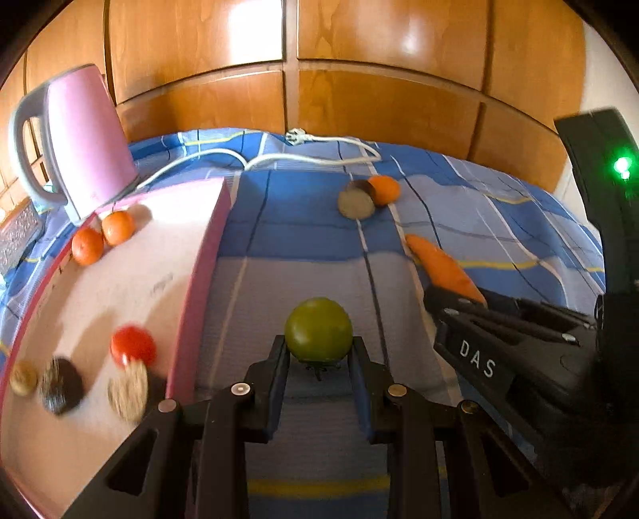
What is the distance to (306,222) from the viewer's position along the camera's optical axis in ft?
0.734

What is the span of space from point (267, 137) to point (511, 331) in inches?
16.43

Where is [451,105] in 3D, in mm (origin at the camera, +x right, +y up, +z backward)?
(266, 342, -341)

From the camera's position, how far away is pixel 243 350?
132 millimetres

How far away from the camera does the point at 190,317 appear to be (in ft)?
0.379

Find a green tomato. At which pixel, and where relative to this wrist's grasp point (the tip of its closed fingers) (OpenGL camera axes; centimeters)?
(318, 329), offset (0.1, 1.3, 2.7)

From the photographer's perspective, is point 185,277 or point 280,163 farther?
point 280,163

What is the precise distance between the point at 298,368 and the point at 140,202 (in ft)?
0.795

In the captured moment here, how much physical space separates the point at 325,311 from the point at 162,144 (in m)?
0.480

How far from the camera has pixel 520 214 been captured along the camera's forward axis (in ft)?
0.907

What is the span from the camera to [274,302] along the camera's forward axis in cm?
15.9

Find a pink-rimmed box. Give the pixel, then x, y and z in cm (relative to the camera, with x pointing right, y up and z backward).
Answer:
(200, 280), at (-7.1, -0.1, -13.6)

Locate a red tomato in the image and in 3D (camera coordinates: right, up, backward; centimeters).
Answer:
(132, 345), at (-9.8, -3.6, -9.9)

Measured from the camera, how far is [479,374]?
2.45 inches

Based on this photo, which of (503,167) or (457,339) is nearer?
(457,339)

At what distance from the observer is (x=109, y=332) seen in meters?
0.125

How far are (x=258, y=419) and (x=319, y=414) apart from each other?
5.2cm

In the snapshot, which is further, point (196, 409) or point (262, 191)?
point (262, 191)

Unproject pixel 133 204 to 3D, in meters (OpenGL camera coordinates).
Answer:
(-0.205, 0.082, -0.208)

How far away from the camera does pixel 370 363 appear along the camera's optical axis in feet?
0.306

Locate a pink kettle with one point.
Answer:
(92,140)
